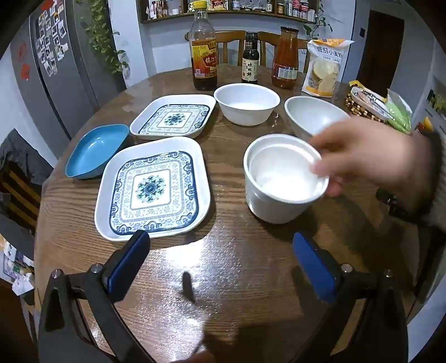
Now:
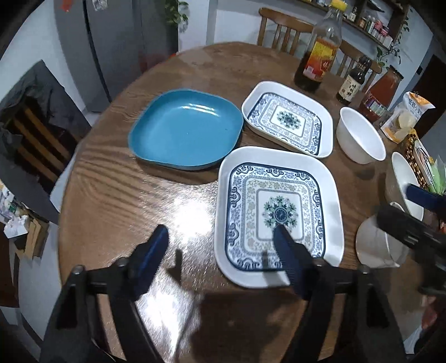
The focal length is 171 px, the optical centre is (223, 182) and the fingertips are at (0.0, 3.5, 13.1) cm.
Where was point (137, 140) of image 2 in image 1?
[70, 169]
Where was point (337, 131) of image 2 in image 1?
[221, 108]
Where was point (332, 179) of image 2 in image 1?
[198, 147]
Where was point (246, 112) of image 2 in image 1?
[137, 127]
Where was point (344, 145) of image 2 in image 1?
[230, 117]
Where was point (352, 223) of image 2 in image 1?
[242, 180]
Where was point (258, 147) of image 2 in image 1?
[132, 146]
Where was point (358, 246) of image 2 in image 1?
[247, 199]
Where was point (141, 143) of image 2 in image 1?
[73, 169]
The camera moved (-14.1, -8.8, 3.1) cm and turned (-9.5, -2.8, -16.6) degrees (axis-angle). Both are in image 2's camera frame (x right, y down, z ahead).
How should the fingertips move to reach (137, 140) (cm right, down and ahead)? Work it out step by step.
Match in image 1: (70, 169)
Lens distortion: too large to triangulate
Estimated depth ≈ 18.9 cm
Right of the camera ≈ -10.8 cm
Down from the camera ≈ -5.2 cm
From the fingertips = (right, down, depth) − fingertips = (-10.8, -5.2, 18.9) − (0.0, 3.5, 13.1) = (-10.8, -8.7, 5.8) cm
Is that point where the fingertips would close? no
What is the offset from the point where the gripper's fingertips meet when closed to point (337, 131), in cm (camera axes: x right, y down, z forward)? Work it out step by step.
Match in image 1: (221, 108)
Lens distortion: too large to triangulate
Estimated depth ≈ 23.2 cm
Right of the camera ≈ 19.1 cm
Down from the camera ≈ -8.6 cm
From the fingertips = (right, down, depth) − fingertips = (19.1, -8.6, 23.2) − (0.0, 3.5, 13.1) = (19.1, -12.1, 10.1) cm
Is that point where the fingertips would close? no
